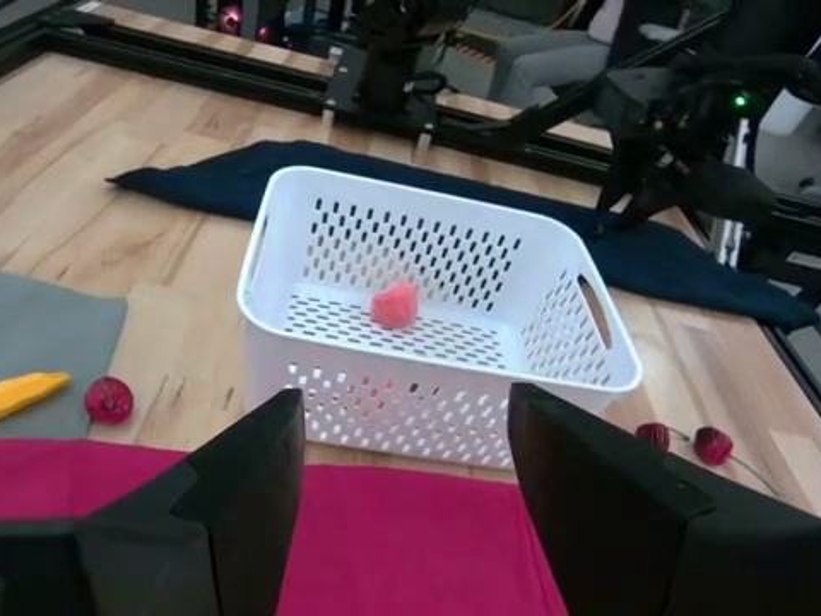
7 cm forward along the gripper axis — would that still leave it short of the cherry at (108, 399)?
(A) Yes
(B) No
=> A
distance left right from fingers to the cherry at (108, 399)?
(A) right: 13.2 cm
(B) left: 13.2 cm
=> B
